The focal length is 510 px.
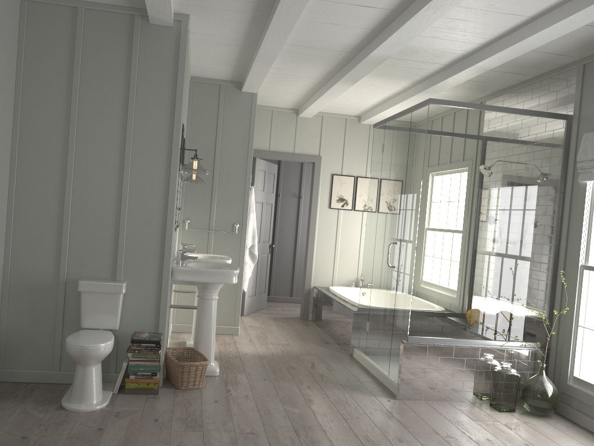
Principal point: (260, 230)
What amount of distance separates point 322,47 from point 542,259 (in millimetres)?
2495

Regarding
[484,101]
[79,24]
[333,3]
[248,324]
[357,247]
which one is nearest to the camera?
[333,3]

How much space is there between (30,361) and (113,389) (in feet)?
2.13

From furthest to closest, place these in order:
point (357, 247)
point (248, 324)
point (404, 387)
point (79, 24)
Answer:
point (357, 247) → point (248, 324) → point (404, 387) → point (79, 24)

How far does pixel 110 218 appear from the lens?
3777 mm

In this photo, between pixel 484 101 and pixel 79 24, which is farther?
pixel 484 101

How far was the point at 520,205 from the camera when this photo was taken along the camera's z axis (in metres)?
4.12

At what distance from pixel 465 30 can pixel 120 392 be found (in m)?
3.58

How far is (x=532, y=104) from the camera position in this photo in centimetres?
461

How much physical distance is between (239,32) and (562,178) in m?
2.85

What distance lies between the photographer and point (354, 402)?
12.7 feet

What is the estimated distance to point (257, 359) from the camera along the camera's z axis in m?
4.83

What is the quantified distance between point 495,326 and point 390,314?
83 cm

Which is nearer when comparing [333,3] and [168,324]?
[333,3]

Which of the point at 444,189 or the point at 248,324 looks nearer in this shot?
the point at 444,189

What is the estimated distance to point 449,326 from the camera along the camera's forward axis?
4075mm

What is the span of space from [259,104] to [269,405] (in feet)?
13.6

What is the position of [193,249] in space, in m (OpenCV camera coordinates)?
(-0.67, 0.18, 5.09)

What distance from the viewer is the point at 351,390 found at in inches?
163

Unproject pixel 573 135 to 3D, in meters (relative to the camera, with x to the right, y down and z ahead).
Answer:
(2.48, -0.76, 4.06)

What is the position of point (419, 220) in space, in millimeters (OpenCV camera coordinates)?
(1239, -79, 4007)

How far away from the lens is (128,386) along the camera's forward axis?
3.65 meters

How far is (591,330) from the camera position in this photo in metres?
3.77
